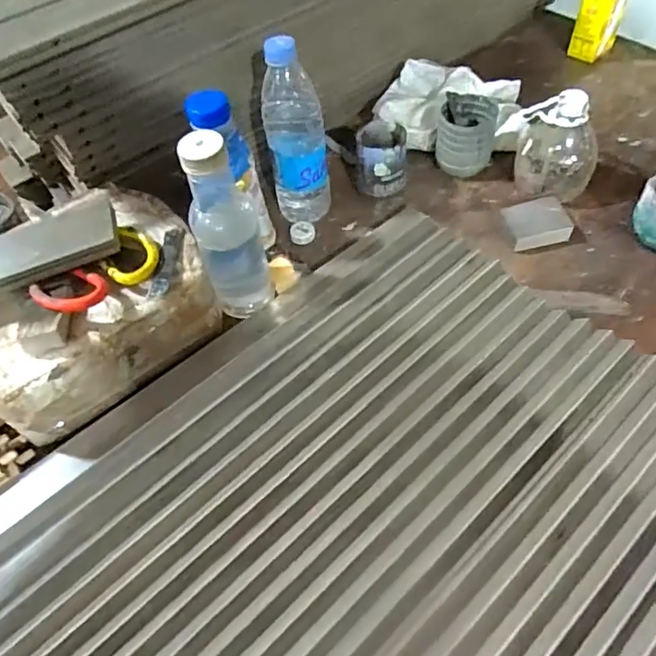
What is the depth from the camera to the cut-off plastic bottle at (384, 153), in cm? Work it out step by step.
Edge pixels: (381, 119), (381, 198)
True size across the view ≈ 9.7 cm
Size in the image = 198 - 119 = 79 px
Focal length ≈ 560 px
Depth = focal length · true size / size in the image = 560 · 9.7 / 79 = 68.8 cm
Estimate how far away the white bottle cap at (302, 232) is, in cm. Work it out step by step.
Edge pixels: (289, 233), (315, 233)
True size across the view ≈ 3.2 cm
Size in the image = 315 - 289 = 26 px
Depth = focal length · true size / size in the image = 560 · 3.2 / 26 = 68.9 cm
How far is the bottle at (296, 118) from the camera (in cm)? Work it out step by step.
Edge pixels: (278, 34), (312, 222)
True size across the view ≈ 21.4 cm
Size in the image = √((312 - 278)² + (222 - 34)²) = 191 px
Depth = focal length · true size / size in the image = 560 · 21.4 / 191 = 62.7 cm
